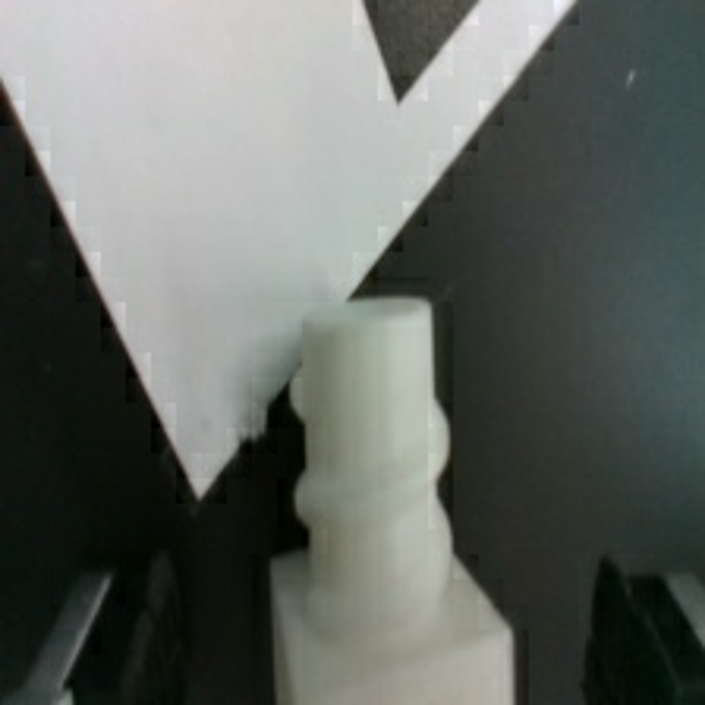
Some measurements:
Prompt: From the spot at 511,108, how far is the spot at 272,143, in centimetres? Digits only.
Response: 4.7

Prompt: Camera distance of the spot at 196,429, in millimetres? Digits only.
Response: 85

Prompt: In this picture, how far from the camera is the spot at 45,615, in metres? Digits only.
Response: 0.081

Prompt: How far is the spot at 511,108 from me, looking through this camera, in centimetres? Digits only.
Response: 9.7

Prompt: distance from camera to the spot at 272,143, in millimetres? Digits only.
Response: 85

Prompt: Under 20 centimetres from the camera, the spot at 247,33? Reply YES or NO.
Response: YES

